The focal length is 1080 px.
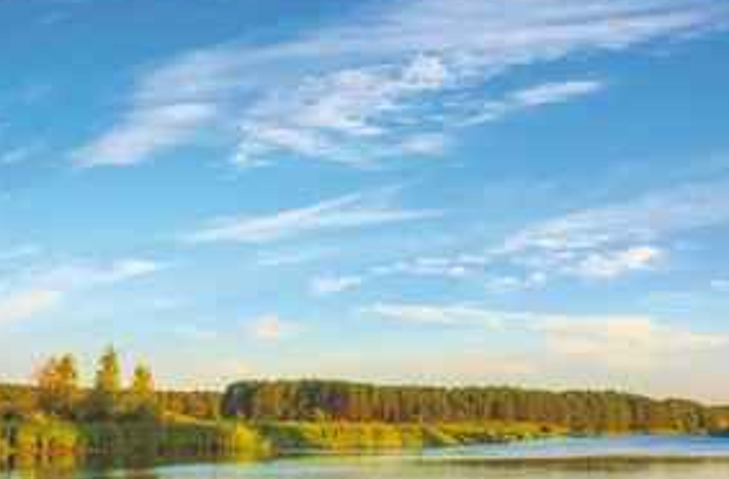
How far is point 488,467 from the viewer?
75419mm

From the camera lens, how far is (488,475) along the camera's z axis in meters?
65.3

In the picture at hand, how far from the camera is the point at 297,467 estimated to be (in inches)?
2887

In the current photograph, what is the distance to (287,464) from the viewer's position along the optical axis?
77091 mm

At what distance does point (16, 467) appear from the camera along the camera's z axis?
219 feet

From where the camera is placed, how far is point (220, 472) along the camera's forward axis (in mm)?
66569

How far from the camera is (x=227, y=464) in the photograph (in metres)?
76.1
